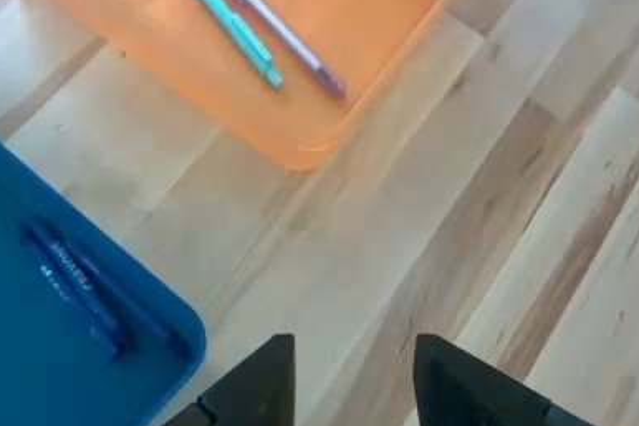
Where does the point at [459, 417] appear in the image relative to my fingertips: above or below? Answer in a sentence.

The point at [459, 417] appears below the fingertips in the image.

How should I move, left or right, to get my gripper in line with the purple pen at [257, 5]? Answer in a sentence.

Horizontally, the purple pen at [257, 5] is offset from the gripper to the left.

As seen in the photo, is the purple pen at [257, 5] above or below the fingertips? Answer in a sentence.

The purple pen at [257, 5] appears above the fingertips in the photo.

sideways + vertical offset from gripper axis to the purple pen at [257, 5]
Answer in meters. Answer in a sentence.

The alignment correction needed for the purple pen at [257, 5] in the gripper's frame is 0.047 meters to the left and 0.095 meters up.

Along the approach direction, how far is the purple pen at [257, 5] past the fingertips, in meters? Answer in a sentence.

To be level with the purple pen at [257, 5], the gripper must still advance 0.266 meters.

